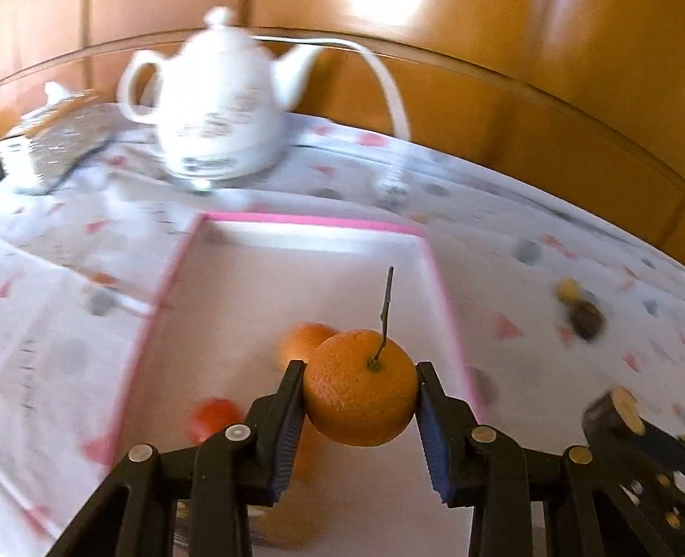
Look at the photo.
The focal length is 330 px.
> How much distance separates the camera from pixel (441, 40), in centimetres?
32.5
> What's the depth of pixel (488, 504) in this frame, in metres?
0.052
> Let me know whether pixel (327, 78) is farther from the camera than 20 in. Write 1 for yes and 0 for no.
0
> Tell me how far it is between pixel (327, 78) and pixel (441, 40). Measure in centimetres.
16.1
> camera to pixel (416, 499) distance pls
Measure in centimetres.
14.6
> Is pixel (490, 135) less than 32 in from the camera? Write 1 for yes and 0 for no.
1
